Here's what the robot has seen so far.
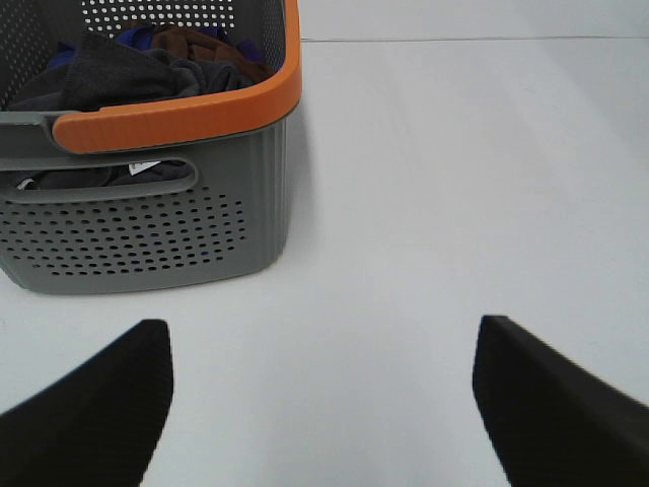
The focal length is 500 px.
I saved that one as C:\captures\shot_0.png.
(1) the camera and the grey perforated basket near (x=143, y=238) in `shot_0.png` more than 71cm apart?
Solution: No.
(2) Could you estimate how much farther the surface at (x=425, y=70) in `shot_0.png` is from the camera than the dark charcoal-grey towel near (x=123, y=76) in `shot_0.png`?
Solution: Approximately 26.0cm.
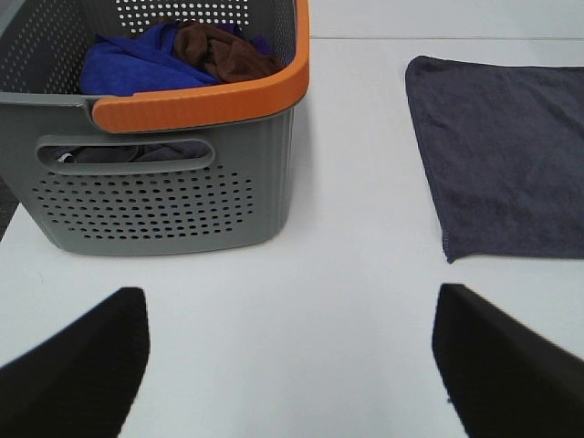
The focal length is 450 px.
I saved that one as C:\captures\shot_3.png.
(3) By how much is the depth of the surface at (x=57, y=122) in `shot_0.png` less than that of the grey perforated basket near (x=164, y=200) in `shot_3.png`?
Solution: 9.3cm.
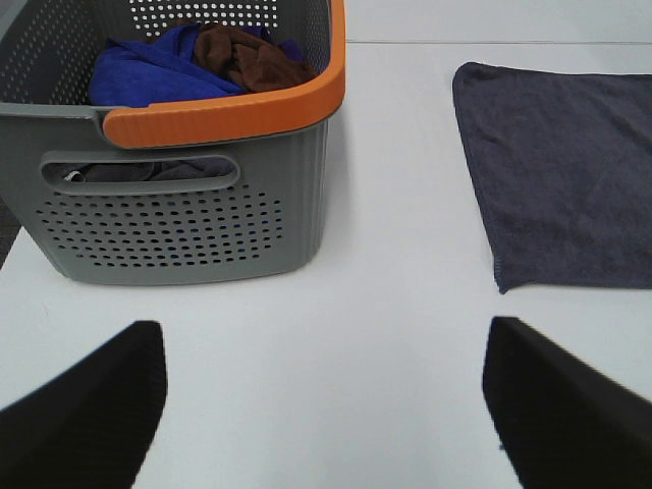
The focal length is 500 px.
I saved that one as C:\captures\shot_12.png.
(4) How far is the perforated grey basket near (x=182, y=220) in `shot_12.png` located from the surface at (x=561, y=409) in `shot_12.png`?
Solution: Approximately 30.7cm.
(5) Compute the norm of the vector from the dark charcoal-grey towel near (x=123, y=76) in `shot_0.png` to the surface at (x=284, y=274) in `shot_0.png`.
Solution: Approximately 21.0cm.
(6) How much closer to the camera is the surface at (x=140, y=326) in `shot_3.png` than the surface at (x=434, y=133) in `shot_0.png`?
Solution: 46.6cm.
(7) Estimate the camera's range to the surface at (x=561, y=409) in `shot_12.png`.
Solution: Approximately 8.8cm.
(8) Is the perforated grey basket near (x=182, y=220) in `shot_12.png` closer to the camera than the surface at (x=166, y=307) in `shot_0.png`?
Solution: Yes.
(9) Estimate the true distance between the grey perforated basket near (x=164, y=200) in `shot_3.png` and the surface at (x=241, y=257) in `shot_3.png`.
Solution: Approximately 10.5cm.
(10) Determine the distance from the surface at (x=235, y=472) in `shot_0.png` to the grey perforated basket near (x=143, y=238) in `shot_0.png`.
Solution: Approximately 17.2cm.
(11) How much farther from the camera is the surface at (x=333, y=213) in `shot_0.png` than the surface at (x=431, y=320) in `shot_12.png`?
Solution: 7.6cm.
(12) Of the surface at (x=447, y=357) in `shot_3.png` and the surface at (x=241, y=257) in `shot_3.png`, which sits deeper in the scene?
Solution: The surface at (x=241, y=257) in `shot_3.png`.
